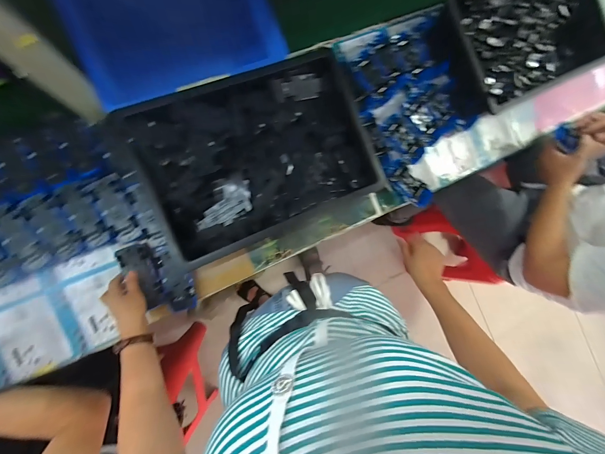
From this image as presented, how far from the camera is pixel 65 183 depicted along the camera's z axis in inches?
19.86

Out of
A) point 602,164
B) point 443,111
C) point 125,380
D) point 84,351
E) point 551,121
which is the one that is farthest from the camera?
point 602,164

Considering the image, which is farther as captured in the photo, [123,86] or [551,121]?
[551,121]

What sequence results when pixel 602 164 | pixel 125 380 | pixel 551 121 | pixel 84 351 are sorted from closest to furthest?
pixel 125 380, pixel 84 351, pixel 551 121, pixel 602 164

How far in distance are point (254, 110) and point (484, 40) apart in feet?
1.865

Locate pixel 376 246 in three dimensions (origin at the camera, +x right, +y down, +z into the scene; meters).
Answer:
(0.389, 0.101, 1.384)

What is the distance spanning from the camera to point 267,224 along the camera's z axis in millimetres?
550

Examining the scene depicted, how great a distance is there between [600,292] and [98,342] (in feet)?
3.426

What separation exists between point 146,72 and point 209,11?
0.261 meters

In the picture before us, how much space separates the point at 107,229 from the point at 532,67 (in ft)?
3.347

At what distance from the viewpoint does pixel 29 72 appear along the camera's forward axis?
35.9 centimetres

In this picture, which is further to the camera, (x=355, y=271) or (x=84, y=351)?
(x=355, y=271)

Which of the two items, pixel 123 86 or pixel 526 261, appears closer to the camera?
pixel 123 86

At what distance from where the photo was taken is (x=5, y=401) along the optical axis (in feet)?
1.395

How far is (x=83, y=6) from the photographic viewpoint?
1.725 ft

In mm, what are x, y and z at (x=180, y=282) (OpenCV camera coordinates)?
(-247, 114, 533)

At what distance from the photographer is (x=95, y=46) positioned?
1.754 ft

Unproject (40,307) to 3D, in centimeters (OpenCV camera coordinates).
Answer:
(-52.5, 16.2, 52.5)

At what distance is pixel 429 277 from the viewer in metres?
0.522

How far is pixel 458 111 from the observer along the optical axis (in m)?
0.679

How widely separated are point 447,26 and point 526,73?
226mm

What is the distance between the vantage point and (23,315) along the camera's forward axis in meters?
0.517

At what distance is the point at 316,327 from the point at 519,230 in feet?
2.579
